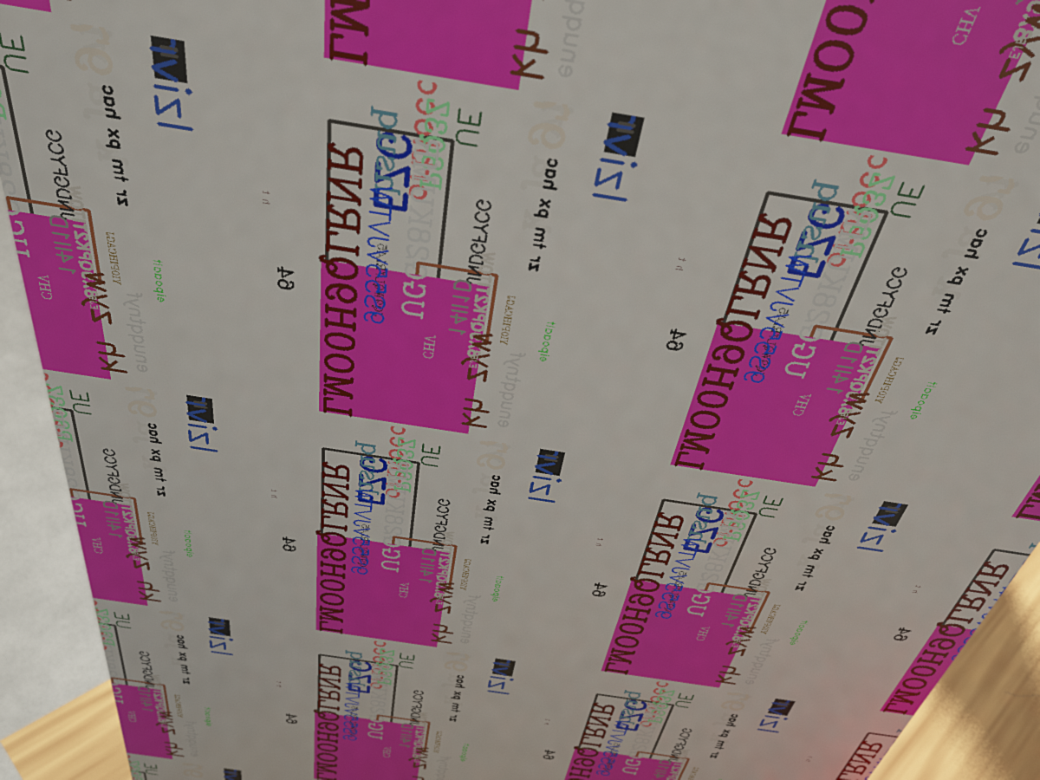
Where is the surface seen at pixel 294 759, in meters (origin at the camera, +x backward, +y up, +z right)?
(-0.250, -0.098, -0.060)

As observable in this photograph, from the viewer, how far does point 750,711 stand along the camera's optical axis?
22.3cm

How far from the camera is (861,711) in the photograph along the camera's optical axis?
220 millimetres

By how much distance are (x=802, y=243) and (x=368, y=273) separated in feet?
0.226

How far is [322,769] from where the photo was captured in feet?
0.827

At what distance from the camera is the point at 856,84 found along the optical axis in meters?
0.130

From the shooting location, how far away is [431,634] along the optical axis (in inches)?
8.38

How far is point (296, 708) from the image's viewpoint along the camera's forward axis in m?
0.235

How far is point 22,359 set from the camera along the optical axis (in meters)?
1.552

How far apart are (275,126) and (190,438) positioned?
2.68 inches

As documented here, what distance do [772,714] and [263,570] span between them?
0.122 metres

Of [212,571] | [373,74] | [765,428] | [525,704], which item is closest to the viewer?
[373,74]

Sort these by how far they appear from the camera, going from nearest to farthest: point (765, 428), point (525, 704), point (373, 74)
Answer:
point (373, 74), point (765, 428), point (525, 704)

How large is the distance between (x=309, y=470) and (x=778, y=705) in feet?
0.402

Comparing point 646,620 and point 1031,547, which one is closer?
point 1031,547

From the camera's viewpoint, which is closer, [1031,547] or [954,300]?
[954,300]

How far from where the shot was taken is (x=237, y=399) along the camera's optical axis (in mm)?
173

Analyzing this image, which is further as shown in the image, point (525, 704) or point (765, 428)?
point (525, 704)

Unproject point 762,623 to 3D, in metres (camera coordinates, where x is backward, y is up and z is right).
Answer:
(-0.203, -0.050, 0.052)

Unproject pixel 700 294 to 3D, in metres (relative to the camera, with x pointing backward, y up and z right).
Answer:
(-0.153, 0.015, 0.029)

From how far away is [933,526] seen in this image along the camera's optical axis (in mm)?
182

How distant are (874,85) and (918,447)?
2.73 inches

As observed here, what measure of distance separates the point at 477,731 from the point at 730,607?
7.6 centimetres
